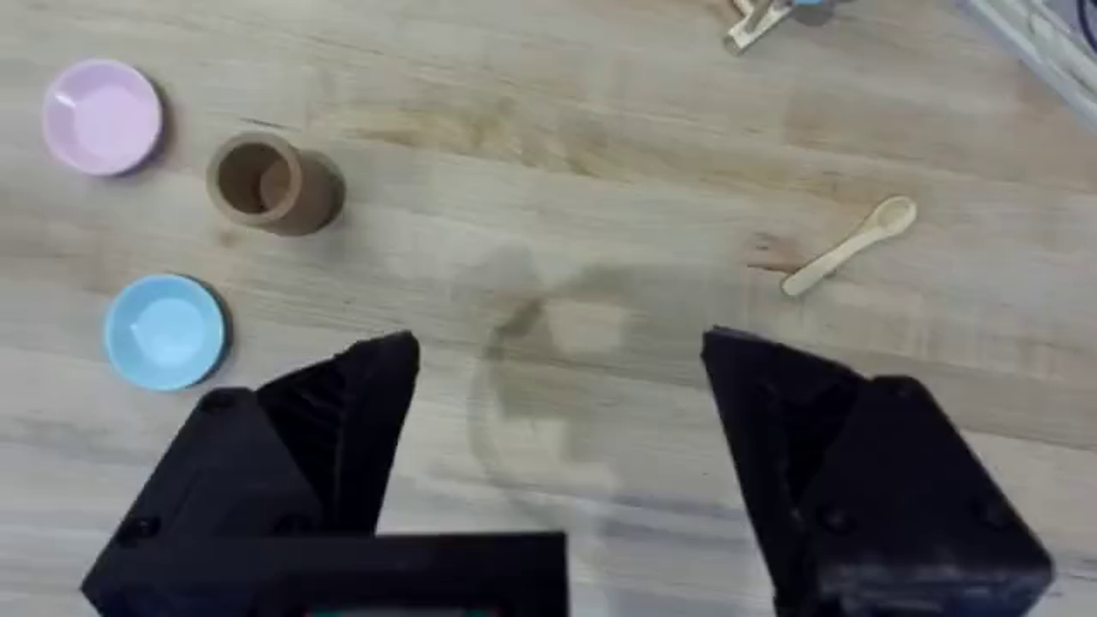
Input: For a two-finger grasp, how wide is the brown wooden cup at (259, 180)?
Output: approximately 5.3 centimetres
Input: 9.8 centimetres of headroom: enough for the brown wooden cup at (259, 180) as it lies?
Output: yes
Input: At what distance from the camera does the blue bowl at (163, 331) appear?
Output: approximately 42.9 centimetres
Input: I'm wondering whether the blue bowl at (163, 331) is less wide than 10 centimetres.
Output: yes
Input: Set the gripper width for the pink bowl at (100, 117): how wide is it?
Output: approximately 8.0 centimetres
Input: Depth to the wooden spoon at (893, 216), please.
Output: approximately 44.4 centimetres
